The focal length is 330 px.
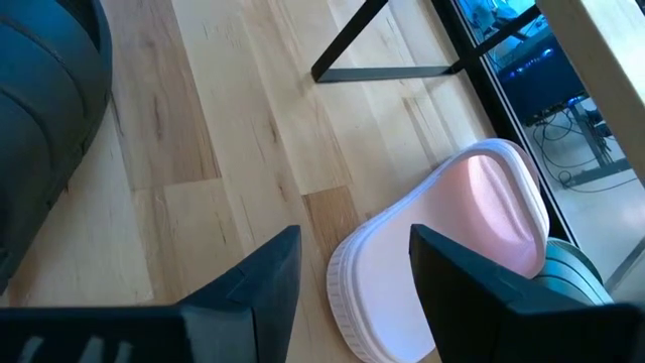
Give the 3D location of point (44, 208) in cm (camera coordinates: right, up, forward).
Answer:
(-10.4, -0.9, 11.9)

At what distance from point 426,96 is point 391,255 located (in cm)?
18.5

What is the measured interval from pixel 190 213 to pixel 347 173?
0.109 m

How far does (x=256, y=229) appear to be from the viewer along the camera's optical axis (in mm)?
179

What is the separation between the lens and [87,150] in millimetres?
147

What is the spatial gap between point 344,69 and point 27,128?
216 mm

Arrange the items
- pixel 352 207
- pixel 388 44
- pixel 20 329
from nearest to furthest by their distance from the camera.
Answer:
1. pixel 20 329
2. pixel 352 207
3. pixel 388 44

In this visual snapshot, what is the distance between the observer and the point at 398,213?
22.7 centimetres

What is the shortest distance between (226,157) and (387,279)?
0.403ft

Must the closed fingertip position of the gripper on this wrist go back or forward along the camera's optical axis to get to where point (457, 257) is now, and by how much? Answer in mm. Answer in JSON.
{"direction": "back", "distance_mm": 31}

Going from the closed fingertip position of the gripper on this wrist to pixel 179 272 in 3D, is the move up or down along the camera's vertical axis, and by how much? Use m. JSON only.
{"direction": "down", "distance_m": 0.023}

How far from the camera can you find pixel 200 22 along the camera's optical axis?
206mm

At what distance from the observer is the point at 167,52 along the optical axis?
187mm

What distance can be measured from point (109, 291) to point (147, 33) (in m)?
0.140

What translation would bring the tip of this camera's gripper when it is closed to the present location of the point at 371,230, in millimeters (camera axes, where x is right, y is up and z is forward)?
(15, -9, 82)

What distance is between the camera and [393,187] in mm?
252

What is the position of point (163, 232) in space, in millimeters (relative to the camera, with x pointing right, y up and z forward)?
(-78, -23, 153)

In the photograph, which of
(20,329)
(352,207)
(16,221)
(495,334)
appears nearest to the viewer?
(20,329)

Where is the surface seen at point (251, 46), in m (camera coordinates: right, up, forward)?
(-0.053, 0.093, 0.223)

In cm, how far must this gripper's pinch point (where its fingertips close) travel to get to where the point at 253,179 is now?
9.8

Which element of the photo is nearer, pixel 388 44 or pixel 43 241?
pixel 43 241

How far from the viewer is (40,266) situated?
12.5 cm

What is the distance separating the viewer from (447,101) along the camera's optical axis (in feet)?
1.143

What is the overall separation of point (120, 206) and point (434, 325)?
140mm

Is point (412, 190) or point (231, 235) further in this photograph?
point (412, 190)

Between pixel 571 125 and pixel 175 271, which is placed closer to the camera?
pixel 175 271

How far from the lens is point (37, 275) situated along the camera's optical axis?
0.124m
